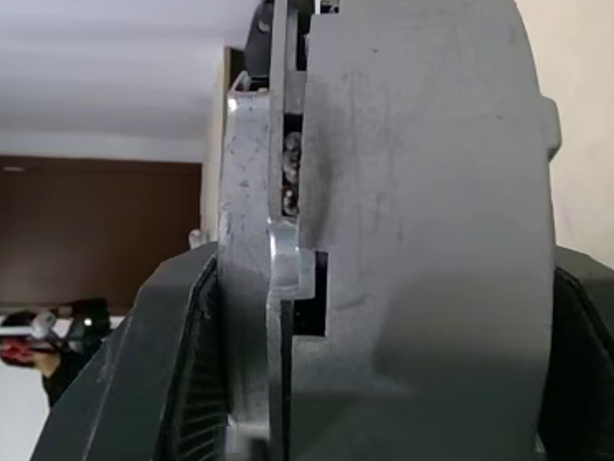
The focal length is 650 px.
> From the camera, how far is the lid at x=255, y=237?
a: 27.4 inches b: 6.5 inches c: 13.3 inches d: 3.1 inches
d
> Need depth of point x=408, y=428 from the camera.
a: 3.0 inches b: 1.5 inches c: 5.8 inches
a
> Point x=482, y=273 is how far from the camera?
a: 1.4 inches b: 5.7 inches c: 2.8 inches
c
